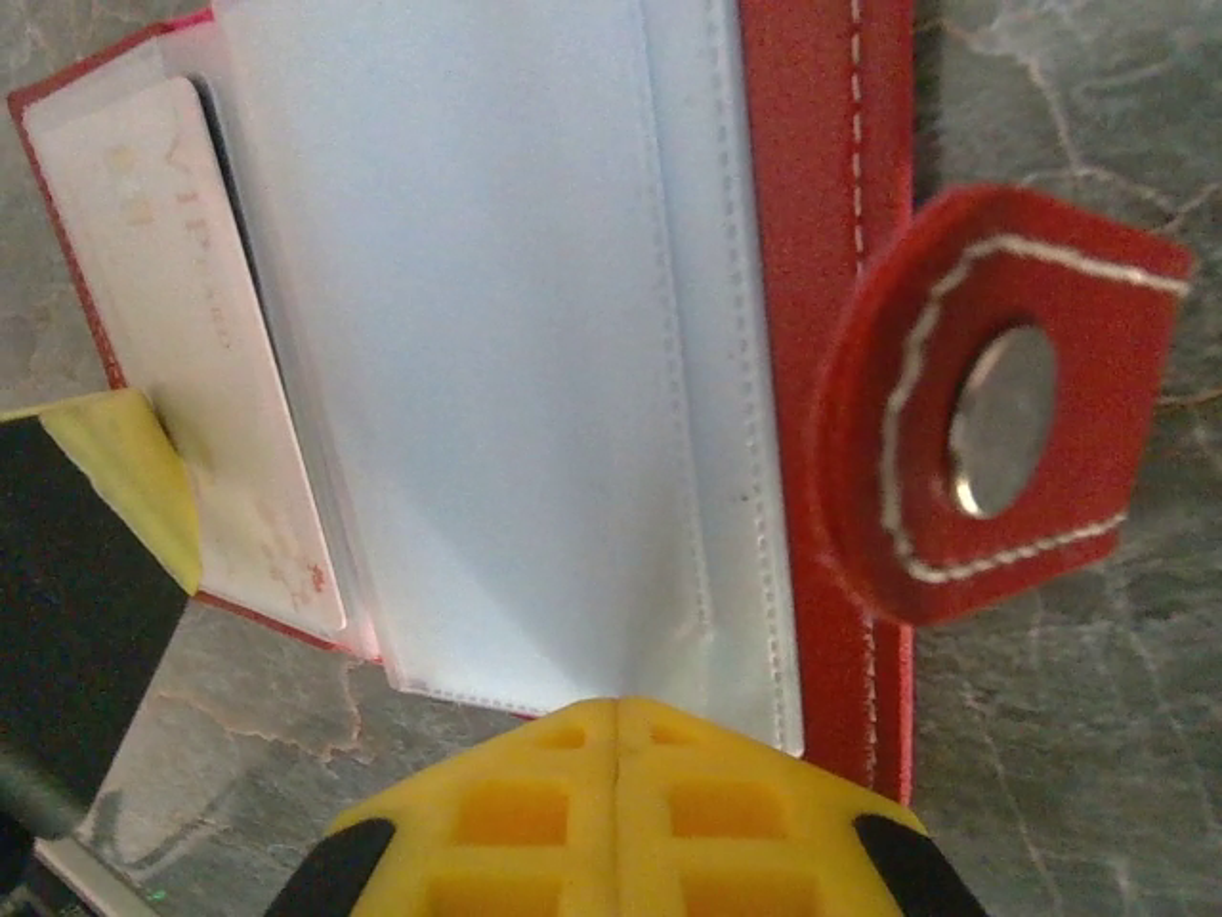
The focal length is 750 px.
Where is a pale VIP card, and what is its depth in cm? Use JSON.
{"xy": [134, 172], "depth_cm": 11.4}
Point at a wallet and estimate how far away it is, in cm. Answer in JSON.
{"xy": [554, 344], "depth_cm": 8.5}
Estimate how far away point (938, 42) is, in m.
0.06
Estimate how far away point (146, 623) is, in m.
0.11
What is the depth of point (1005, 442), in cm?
6.0
